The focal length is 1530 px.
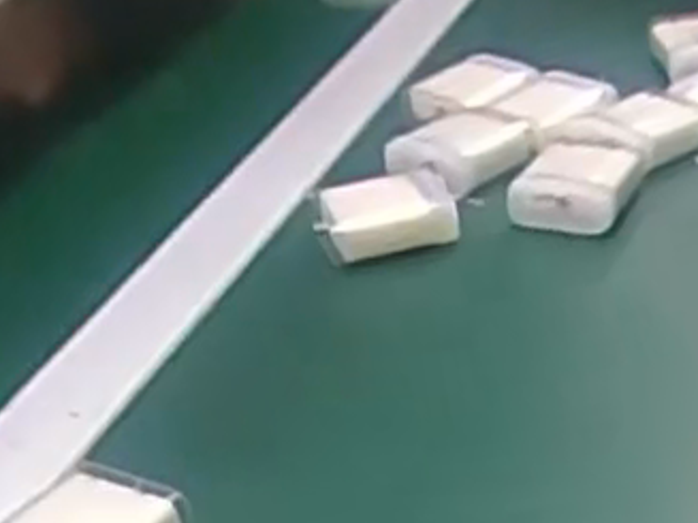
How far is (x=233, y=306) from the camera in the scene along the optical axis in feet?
1.854

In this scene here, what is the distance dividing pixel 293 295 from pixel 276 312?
0.011 metres

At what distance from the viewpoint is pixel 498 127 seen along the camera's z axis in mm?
650

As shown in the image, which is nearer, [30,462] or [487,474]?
[30,462]

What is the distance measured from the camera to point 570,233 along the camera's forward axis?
0.596 m

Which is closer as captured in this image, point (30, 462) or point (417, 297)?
point (30, 462)

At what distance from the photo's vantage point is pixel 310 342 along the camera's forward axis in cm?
56.8

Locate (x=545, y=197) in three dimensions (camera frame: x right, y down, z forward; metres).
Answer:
(0.076, -0.025, 0.593)

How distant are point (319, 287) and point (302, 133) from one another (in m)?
0.152

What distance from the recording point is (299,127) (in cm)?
72.3

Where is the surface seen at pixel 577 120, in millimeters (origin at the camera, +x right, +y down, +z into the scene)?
(96, -59, 645)

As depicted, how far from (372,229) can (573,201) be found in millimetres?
79

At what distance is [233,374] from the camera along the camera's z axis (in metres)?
0.548

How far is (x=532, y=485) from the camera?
1.837 ft

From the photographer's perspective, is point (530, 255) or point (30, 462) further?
point (530, 255)

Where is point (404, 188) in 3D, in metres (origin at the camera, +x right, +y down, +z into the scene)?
(0.022, -0.028, 0.606)

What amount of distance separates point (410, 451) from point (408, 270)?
2.84 inches

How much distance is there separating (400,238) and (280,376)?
75mm

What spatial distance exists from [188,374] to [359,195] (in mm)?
109

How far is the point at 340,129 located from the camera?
75.1 cm

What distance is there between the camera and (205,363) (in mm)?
542
